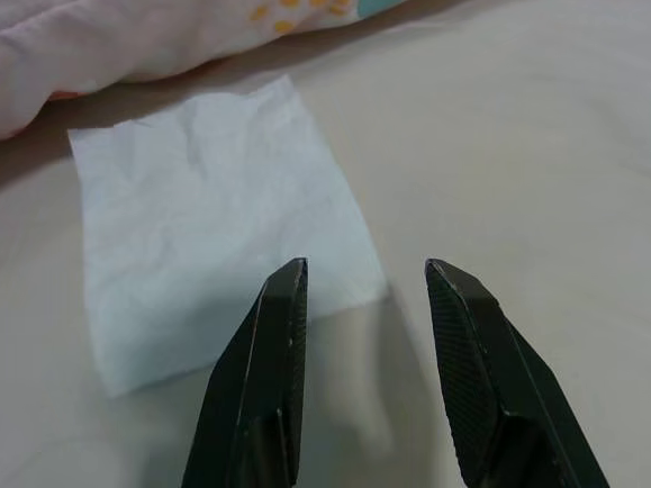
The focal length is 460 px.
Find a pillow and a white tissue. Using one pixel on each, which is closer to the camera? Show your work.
Pillow: pixel (68, 21), depth ~ 13.8 cm
White tissue: pixel (208, 190), depth ~ 17.2 cm
Compare the depths: 13.8 < 17.2
Answer: pillow
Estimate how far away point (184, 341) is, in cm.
14.2
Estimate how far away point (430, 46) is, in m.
0.23
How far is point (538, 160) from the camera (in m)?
0.19
